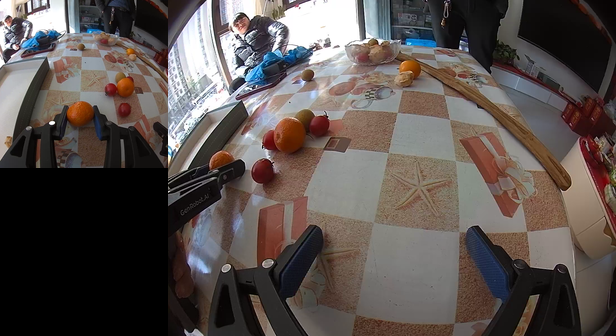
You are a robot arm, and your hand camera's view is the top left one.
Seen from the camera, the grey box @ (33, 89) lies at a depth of 12.3 cm.
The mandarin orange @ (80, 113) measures 3.6 cm across.
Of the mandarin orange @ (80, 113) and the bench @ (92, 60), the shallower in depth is the mandarin orange.
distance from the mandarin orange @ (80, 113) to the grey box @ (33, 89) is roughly 9.4 cm
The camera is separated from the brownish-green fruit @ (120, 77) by 15.0 cm.
